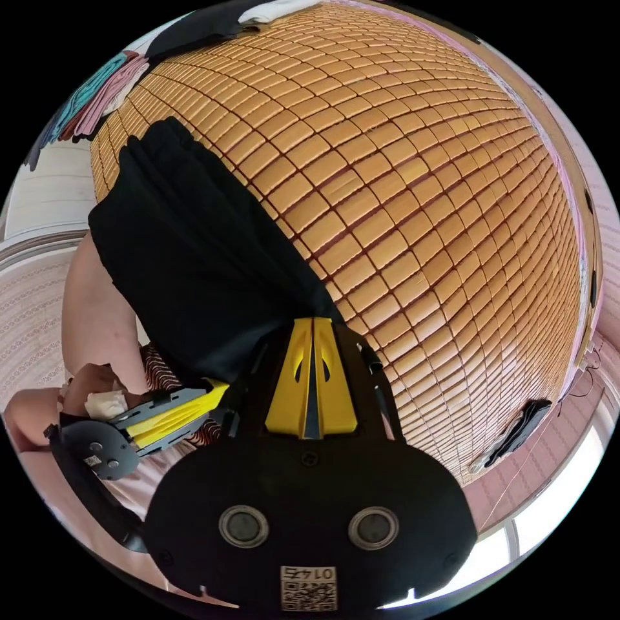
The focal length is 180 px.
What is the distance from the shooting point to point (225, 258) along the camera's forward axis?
14.4 cm

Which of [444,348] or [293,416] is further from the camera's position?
[444,348]

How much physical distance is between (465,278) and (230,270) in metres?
0.237

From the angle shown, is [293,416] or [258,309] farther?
[258,309]

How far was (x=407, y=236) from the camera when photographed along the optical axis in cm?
14.2

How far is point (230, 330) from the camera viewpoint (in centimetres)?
16.3

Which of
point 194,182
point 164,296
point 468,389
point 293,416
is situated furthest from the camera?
point 468,389

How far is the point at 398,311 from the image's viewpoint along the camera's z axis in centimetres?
16.3

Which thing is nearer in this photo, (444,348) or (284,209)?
(284,209)

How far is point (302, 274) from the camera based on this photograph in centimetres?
15.0

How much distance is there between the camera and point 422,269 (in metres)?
0.150

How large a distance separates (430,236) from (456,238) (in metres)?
0.035

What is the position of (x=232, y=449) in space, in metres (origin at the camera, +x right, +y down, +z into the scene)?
(-0.025, 0.041, 0.045)

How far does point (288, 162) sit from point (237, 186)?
0.159ft

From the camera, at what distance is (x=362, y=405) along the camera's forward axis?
0.064 m

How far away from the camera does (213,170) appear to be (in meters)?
0.119

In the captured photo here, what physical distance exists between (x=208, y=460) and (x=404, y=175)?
0.742ft

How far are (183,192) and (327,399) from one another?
205 mm

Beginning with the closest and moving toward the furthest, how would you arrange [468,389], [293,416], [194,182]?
[293,416], [194,182], [468,389]

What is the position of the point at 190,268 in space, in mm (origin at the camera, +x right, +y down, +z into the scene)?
(-118, -46, 149)

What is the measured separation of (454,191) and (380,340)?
0.178 meters

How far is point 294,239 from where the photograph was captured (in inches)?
5.74

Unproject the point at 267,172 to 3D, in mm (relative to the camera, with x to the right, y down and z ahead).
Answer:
(-39, -126, 126)
